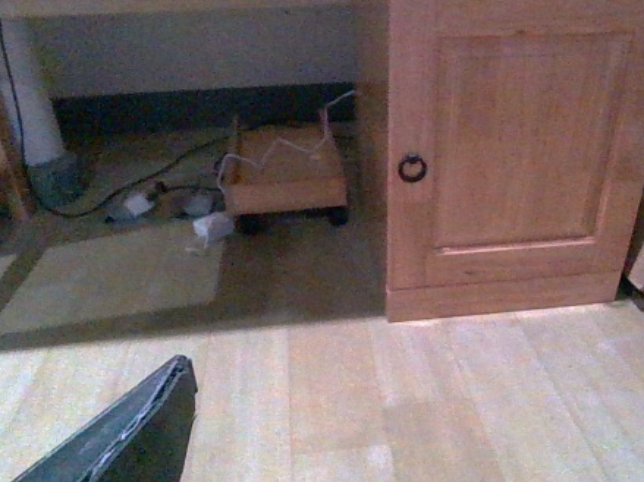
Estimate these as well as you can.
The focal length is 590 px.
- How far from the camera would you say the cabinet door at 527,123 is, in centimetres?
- 79.8 centimetres or so.
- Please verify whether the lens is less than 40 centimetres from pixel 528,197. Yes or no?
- No.
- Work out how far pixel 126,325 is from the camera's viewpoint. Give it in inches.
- Looks like 41.5 inches.
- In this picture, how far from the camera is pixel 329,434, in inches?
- Close to 31.3 inches.
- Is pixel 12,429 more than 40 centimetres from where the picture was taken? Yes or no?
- Yes.
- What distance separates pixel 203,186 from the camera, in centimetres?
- Around 150.6 centimetres.
